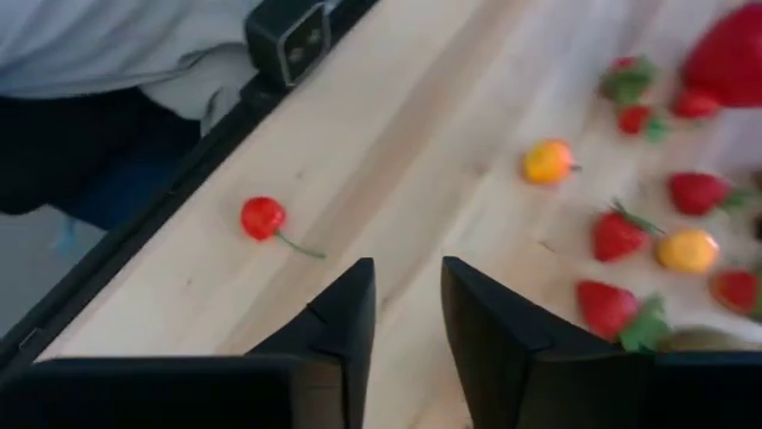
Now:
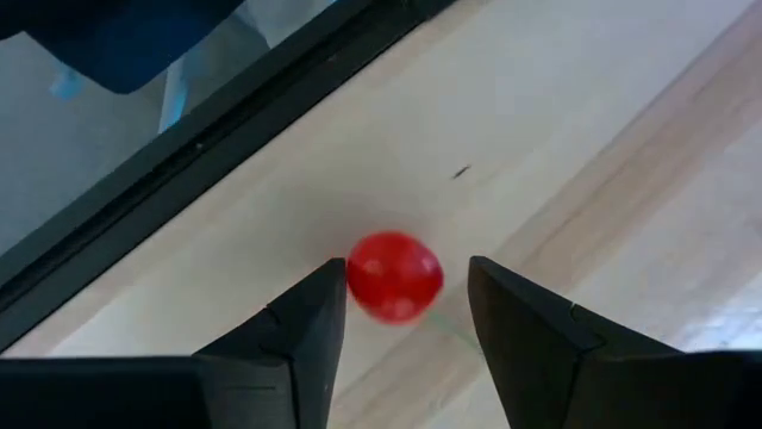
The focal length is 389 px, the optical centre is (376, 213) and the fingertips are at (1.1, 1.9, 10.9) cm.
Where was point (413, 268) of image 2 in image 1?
[271, 213]
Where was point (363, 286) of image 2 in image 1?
[249, 224]
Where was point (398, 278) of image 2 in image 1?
[265, 218]
